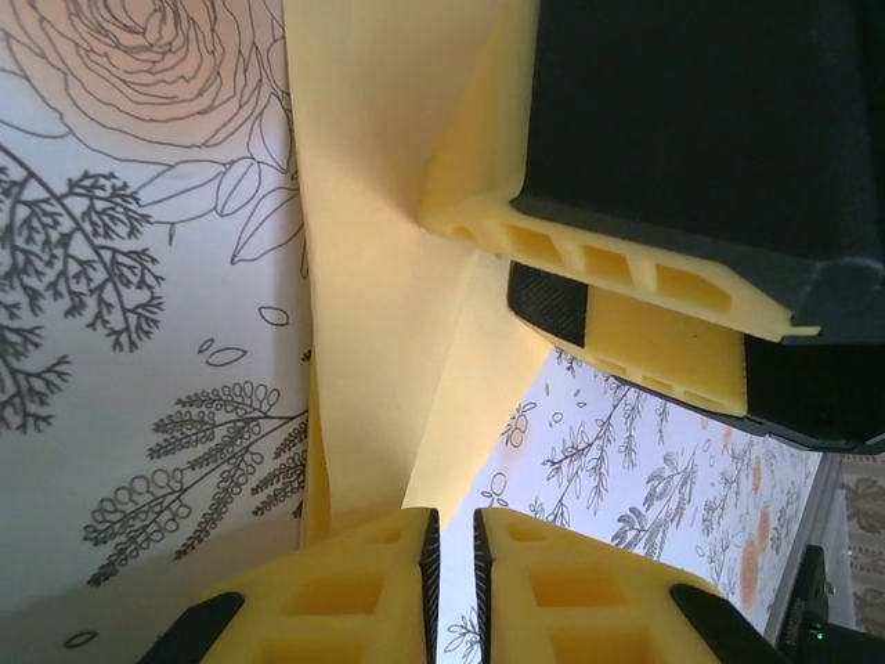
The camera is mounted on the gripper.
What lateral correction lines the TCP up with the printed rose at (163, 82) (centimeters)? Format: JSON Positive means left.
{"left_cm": 4.2}

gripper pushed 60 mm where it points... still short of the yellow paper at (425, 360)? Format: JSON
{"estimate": false}

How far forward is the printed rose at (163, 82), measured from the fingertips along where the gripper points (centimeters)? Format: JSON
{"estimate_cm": 1.4}

